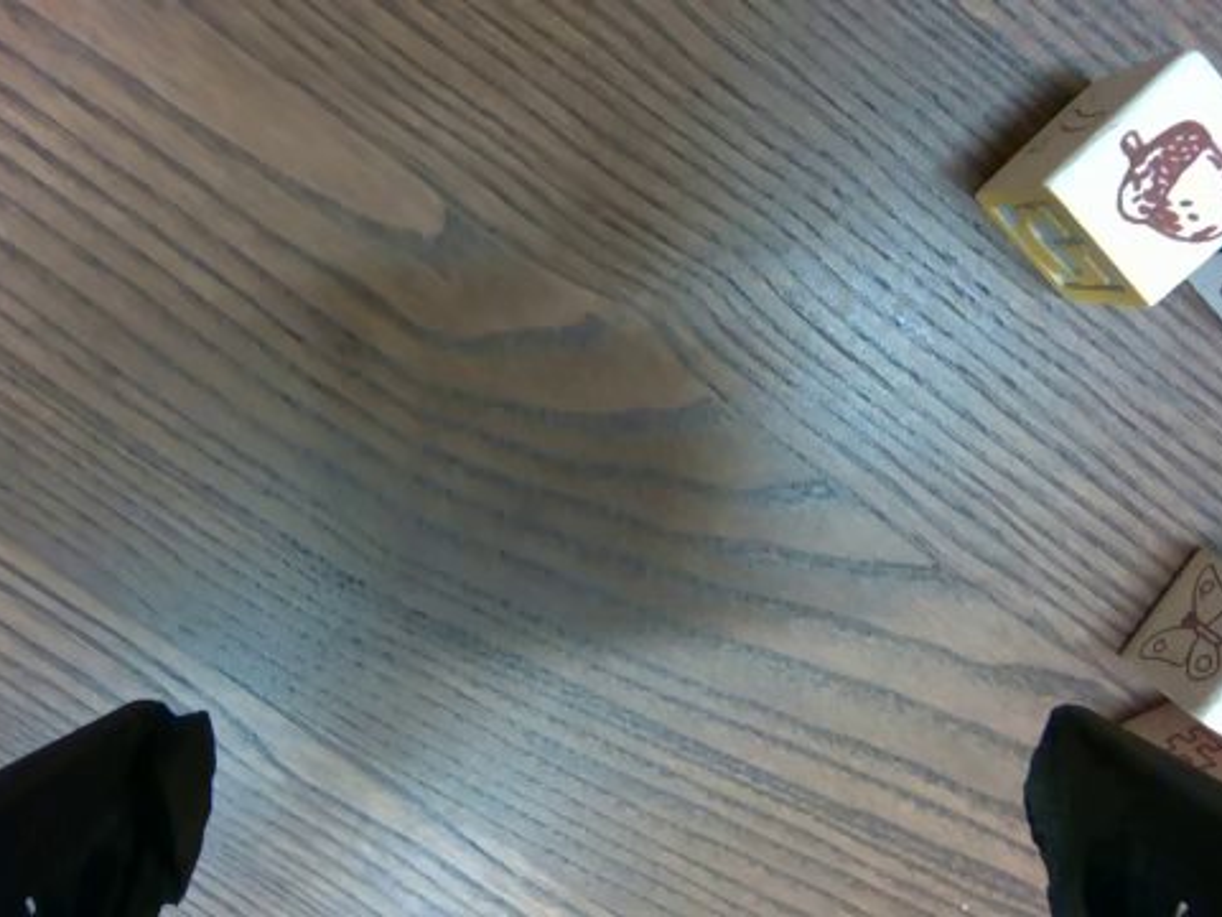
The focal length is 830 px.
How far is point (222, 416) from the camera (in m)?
0.183
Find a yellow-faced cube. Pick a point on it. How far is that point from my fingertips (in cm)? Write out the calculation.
Where the fingertips would meet: at (579, 753), depth ≈ 9.5 cm
Yellow-faced cube: at (1154, 166), depth ≈ 13.8 cm
Ahead = object depth − fingertip depth = 13.8 − 9.5 = 4.3 cm
Right of the fingertips ≈ 9.6 cm
Down from the fingertips ≈ -8.3 cm
Distance = √(ahead² + right² + down²) = √(4.3² + 9.6² + (-8.3)²) = 13.4 cm
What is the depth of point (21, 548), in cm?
19.2
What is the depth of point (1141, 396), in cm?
17.8
